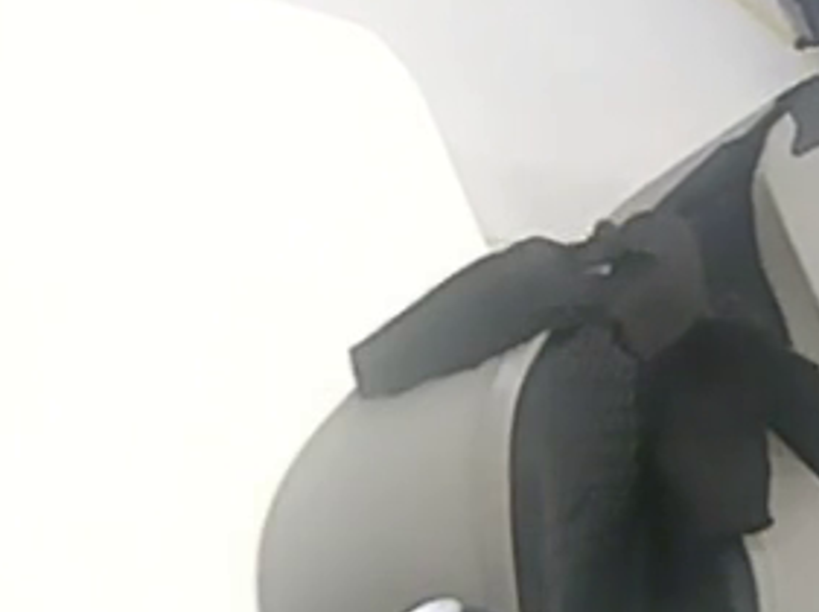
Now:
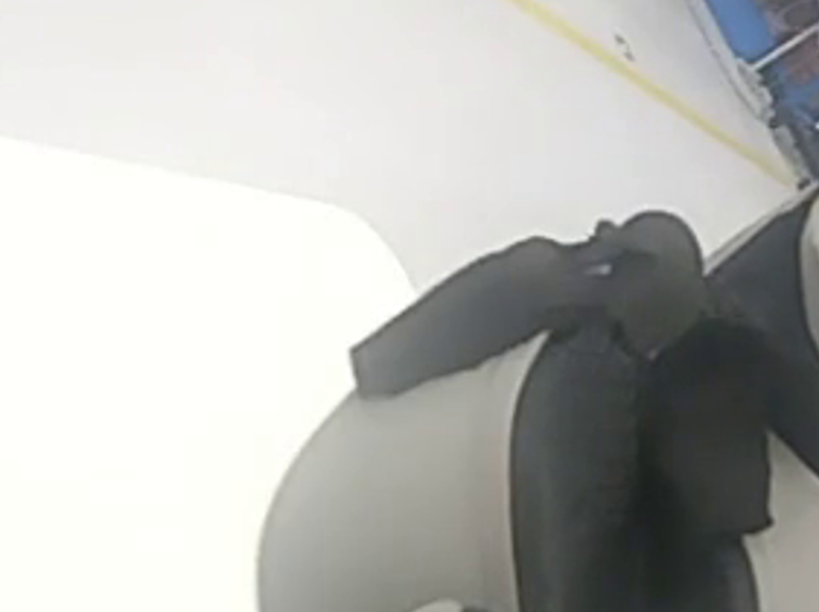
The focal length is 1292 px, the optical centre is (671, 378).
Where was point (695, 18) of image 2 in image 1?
out of view
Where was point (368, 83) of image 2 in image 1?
out of view
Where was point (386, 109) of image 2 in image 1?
out of view
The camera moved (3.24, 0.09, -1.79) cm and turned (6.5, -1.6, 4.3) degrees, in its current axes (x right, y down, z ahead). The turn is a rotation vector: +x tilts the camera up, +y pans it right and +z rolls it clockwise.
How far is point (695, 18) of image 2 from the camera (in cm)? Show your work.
Same point in image 1: out of view, so can't triangulate
Estimated depth: about 611.0 cm
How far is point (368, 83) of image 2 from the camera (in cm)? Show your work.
Same point in image 1: out of view, so can't triangulate
Estimated depth: about 273.6 cm
